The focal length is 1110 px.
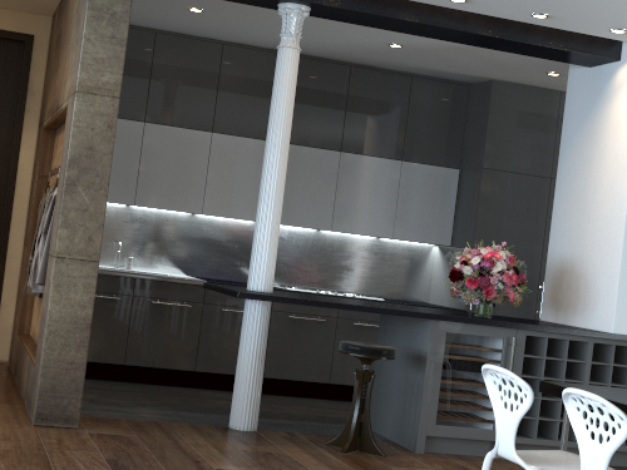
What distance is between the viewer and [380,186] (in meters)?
10.2

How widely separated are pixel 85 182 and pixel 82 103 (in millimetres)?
479

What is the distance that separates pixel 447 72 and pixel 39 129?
362cm

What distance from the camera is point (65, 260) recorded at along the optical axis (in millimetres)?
6648

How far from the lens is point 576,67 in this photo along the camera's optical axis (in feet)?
28.7

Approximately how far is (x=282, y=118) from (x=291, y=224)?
2500 millimetres

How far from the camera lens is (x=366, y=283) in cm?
1054

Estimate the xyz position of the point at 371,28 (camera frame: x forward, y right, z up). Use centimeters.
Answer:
(848, 44, 158)

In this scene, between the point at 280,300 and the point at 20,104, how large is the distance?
11.7 feet

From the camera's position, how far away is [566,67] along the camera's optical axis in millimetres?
9151

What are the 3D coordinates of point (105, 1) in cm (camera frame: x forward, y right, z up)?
(670, -126, 142)

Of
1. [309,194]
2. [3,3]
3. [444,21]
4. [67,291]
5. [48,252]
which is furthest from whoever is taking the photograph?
[309,194]

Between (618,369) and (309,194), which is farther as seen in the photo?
(309,194)

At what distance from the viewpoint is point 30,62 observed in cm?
939

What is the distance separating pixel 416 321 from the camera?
7.69 metres

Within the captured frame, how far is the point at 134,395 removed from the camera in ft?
27.7

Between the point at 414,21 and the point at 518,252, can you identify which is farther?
the point at 518,252

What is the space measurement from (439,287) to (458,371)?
306 cm

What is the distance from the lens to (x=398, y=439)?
7749mm

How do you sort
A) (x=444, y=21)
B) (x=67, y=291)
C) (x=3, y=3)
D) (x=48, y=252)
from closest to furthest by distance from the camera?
1. (x=67, y=291)
2. (x=48, y=252)
3. (x=444, y=21)
4. (x=3, y=3)

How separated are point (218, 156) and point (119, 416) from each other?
3039 mm

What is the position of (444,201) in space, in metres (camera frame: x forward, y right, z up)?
(10.37, 1.21, 0.31)

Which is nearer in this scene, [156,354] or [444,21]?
[444,21]
